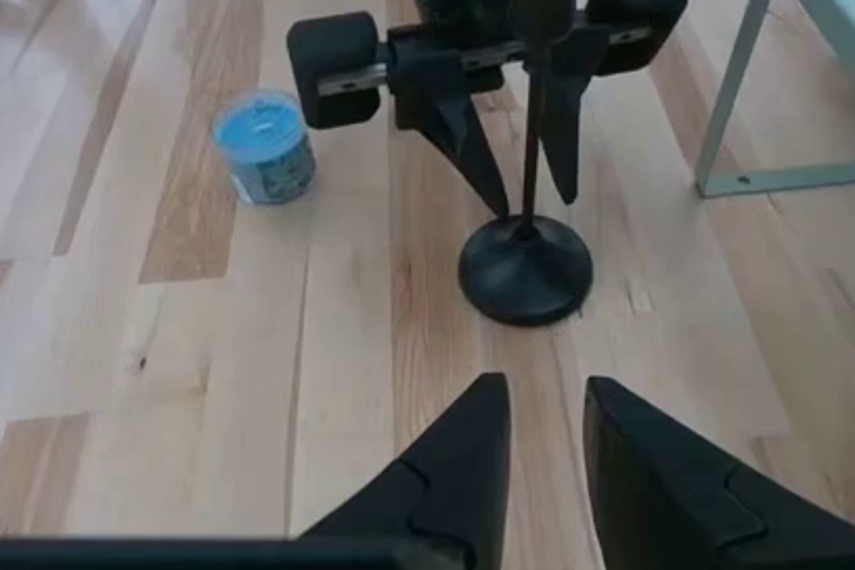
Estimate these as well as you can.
[request] So if I just push forward from here, do I pass within 2 cm of the black holder at (527, 262)? Answer yes or no.
[reply] No.
[request] Compute the distance along the gripper's forward axis from the finger tips to the black holder at (527, 262). Answer in centimetres. Round it. Number only.
[reply] 22
